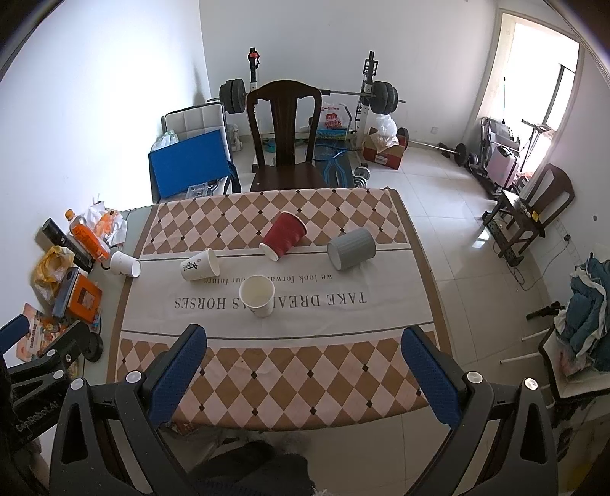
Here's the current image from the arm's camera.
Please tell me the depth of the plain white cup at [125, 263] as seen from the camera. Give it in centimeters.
52.5
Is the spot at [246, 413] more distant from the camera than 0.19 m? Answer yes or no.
yes
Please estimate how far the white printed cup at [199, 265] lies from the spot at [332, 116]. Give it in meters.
1.817
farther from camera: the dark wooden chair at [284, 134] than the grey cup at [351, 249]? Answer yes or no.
yes
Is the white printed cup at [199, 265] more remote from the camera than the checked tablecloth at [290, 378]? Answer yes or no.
yes
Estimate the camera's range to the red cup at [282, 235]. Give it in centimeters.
56.8
